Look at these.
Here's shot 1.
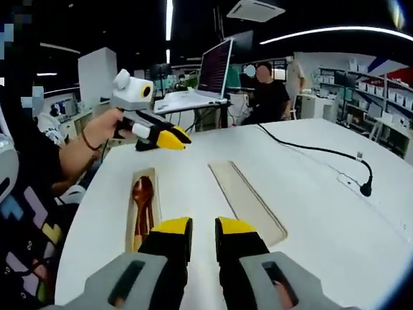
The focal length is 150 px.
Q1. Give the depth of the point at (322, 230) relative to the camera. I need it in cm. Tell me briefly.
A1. I'd say 16.0 centimetres.

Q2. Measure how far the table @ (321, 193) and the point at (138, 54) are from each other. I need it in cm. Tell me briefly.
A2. Around 590.9 centimetres.

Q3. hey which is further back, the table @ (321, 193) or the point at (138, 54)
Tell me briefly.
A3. That would be the point at (138, 54).

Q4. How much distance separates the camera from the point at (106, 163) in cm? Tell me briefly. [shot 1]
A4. I'd say 39.4 centimetres.

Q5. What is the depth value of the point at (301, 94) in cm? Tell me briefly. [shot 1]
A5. I'd estimate 262.7 centimetres.

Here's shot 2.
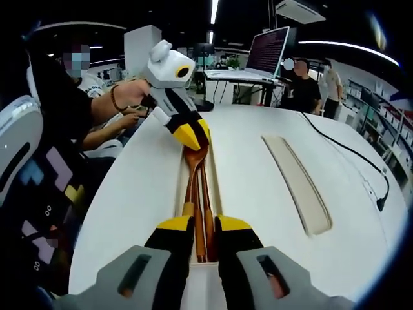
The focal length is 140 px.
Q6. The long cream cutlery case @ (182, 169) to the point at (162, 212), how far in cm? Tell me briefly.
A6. Around 7.9 centimetres.

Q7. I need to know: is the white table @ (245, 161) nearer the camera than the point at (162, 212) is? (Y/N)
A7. N

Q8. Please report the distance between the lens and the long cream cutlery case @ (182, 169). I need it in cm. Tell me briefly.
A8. Roughly 21.0 centimetres.

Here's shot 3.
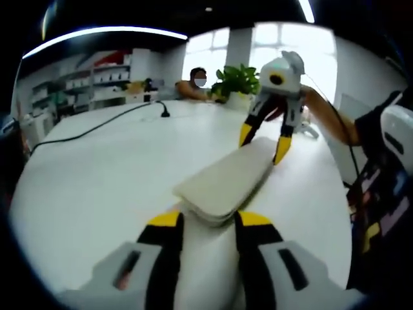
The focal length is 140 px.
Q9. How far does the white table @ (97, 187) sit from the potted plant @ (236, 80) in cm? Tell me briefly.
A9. I'd say 102.8 centimetres.

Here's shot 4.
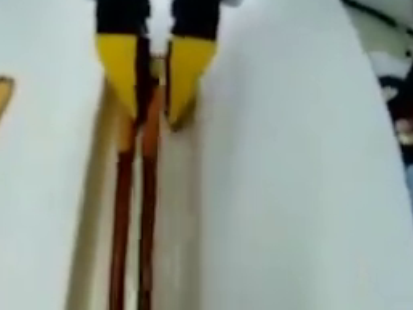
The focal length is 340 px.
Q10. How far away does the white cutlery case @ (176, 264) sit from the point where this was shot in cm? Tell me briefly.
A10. It's 14.3 centimetres away.

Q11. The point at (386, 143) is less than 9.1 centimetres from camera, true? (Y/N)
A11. N

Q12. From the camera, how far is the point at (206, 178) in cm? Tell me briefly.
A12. It's 17.3 centimetres away.

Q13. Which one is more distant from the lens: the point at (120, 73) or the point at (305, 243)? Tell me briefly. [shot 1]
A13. Looks like the point at (120, 73).

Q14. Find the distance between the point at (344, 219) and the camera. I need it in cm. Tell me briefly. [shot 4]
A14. About 17.4 centimetres from the camera.

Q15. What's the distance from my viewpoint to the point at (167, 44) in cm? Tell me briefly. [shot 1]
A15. I'd say 399.1 centimetres.

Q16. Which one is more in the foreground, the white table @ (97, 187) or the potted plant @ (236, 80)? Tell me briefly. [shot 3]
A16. Looks like the white table.

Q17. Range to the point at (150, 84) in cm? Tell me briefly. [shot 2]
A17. It's about 20.2 centimetres away.

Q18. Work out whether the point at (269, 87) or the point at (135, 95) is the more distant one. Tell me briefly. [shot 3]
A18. The point at (135, 95) is further away.

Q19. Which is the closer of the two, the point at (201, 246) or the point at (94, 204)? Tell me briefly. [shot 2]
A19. Going with the point at (201, 246).

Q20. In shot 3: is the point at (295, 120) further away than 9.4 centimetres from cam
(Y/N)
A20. Y

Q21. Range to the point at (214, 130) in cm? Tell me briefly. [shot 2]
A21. About 31.5 centimetres from the camera.

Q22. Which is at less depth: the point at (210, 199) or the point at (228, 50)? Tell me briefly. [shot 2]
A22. The point at (210, 199) is nearer.

